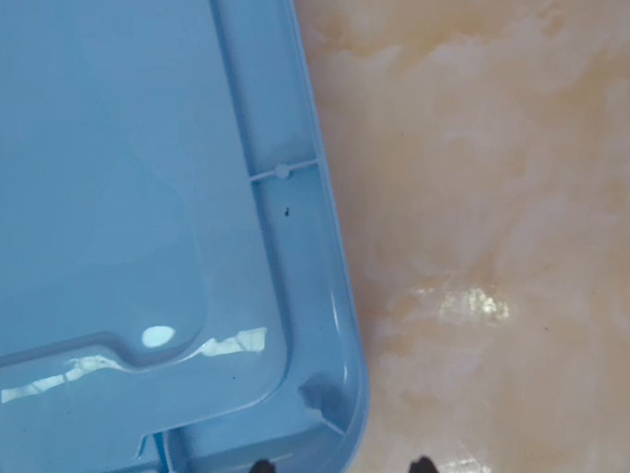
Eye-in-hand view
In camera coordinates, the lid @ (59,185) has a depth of 136 mm.
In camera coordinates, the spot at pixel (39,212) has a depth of 137 mm.
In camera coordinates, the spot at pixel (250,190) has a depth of 129 mm.
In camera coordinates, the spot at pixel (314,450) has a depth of 132 mm.
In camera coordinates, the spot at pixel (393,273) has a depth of 133 mm.
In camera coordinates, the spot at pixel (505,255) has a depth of 130 mm.
